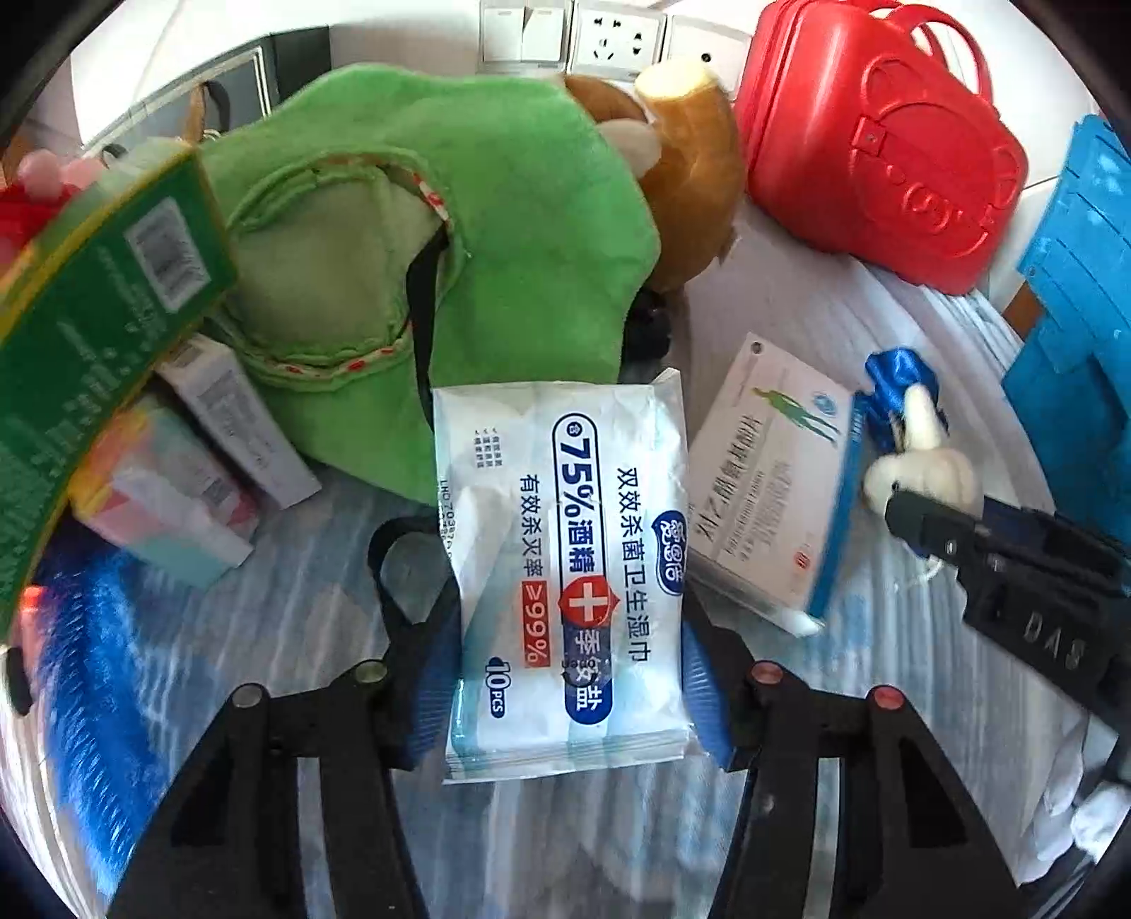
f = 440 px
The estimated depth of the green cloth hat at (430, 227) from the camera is 12 cm.
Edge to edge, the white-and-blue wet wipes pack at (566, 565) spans 6 cm.
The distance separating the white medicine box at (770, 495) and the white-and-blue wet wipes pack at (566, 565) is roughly 8 cm.
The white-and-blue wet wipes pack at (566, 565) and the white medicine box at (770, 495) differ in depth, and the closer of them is the white-and-blue wet wipes pack.
